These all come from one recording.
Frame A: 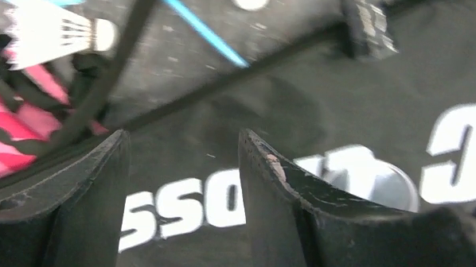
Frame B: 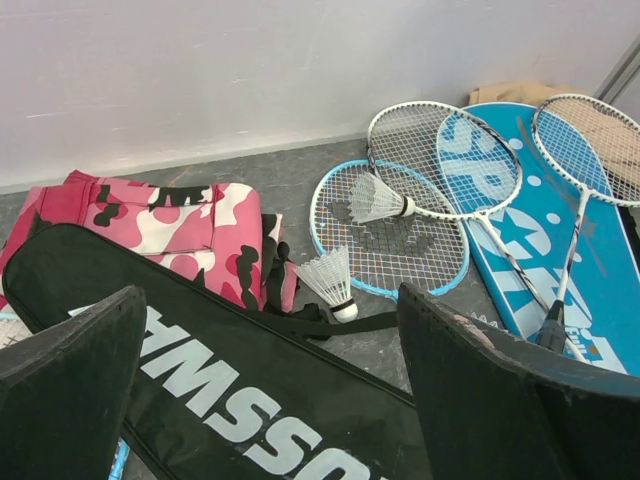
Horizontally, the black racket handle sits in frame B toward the right.
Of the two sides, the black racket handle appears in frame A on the right.
